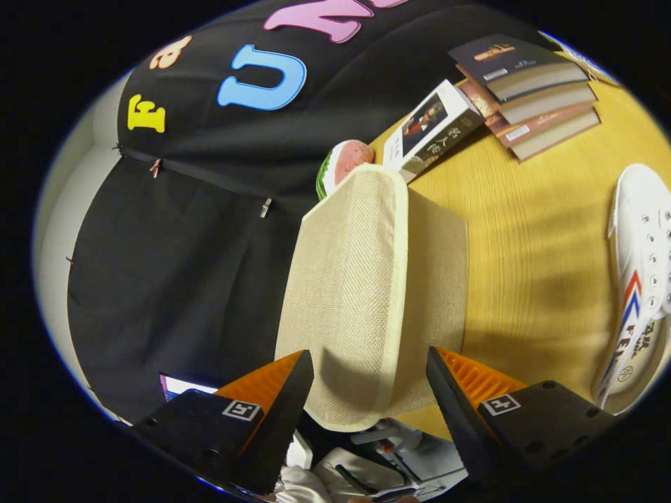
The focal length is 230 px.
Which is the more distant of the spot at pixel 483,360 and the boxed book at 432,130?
The farther one is the boxed book at 432,130.
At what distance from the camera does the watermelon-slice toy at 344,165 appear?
57.0 centimetres or so.
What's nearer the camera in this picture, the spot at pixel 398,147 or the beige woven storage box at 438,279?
The beige woven storage box at 438,279 is nearer.
